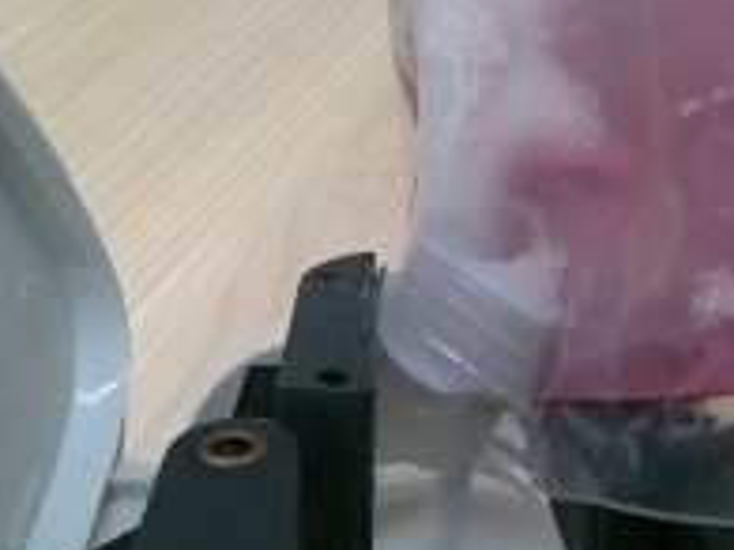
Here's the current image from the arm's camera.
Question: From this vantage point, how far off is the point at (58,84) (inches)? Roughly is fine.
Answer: 16 inches

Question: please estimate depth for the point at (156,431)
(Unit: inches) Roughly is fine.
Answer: 10 inches

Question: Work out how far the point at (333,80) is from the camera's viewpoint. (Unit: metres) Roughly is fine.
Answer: 0.38 metres

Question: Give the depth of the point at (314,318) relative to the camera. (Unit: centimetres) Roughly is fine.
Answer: 10 centimetres

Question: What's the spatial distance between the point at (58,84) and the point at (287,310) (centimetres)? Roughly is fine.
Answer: 20 centimetres

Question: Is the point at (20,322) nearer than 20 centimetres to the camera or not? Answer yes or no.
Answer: Yes

